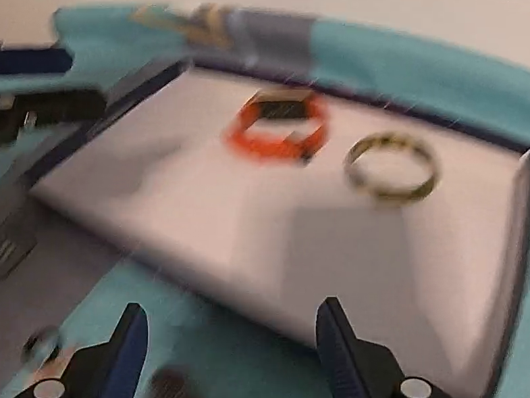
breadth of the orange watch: 7.0 cm
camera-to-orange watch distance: 30.1 cm
